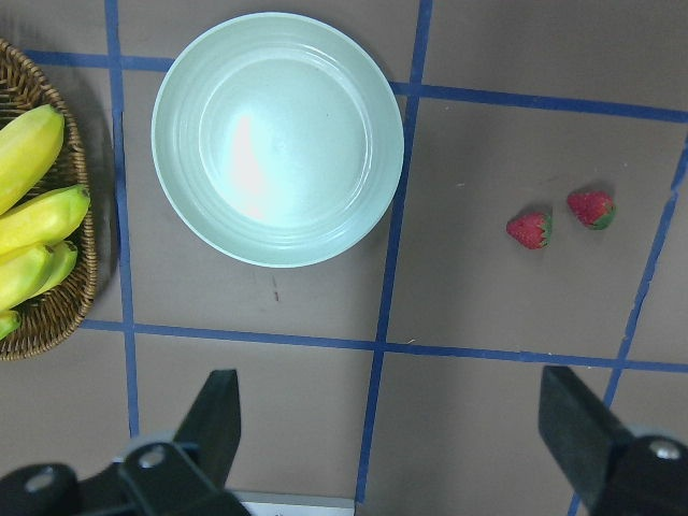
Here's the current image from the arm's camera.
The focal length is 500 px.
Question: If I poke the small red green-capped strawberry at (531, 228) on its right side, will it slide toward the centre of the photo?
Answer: yes

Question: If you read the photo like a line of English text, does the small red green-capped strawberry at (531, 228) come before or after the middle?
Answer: after

